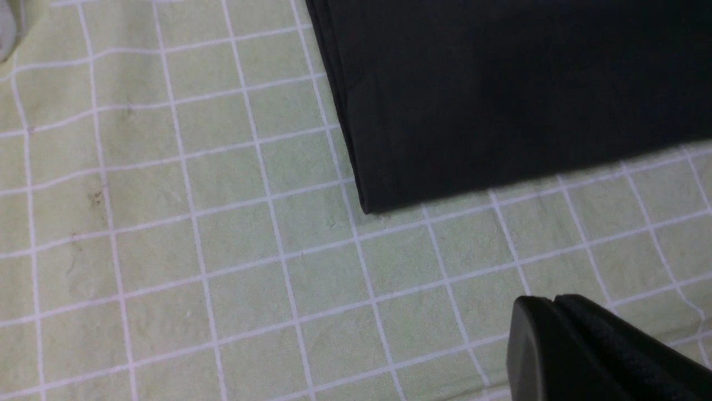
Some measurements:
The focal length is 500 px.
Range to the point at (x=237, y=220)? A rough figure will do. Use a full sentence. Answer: Measured from the camera, the point at (x=237, y=220) is 316 millimeters away.
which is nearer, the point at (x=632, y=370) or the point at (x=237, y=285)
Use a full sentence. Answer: Between the point at (x=237, y=285) and the point at (x=632, y=370), the nearer to the camera turns out to be the point at (x=632, y=370).
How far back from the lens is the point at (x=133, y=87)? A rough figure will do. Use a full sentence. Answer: The distance from the camera to the point at (x=133, y=87) is 331 millimeters.
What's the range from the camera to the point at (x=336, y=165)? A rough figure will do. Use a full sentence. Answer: Along the camera's viewing axis, the point at (x=336, y=165) is 331 millimeters out.
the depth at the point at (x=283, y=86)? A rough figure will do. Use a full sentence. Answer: The point at (x=283, y=86) lies at roughly 345 millimeters from the camera.
